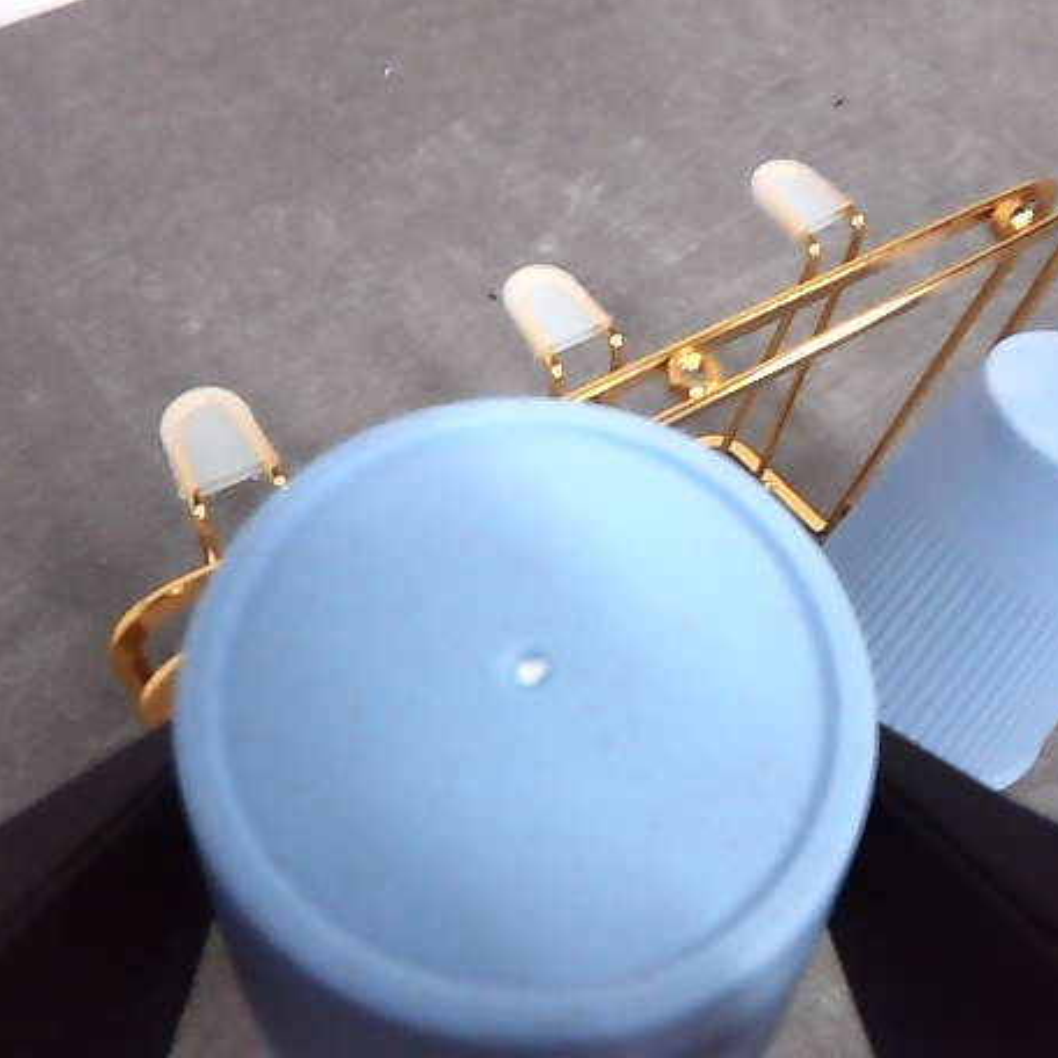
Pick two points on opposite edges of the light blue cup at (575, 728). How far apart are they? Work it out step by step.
Real size ≈ 5.8 cm
Edge pixels: (175, 731), (875, 726)
Size in the image = √((875 − 175)² + (731 − 726)²) = 700 px
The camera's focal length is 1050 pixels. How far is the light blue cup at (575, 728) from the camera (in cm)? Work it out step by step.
Distance = focal length × real size ÷ size in the image = 1050 × 5.8 ÷ 700 = 8.7 cm
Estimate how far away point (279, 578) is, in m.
0.095
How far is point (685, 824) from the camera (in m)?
0.083
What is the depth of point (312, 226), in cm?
46.0
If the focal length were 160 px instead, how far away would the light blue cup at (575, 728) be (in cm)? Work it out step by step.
Distance = focal length × real size ÷ size in the image = 160 × 5.8 ÷ 700 = 1.3 cm
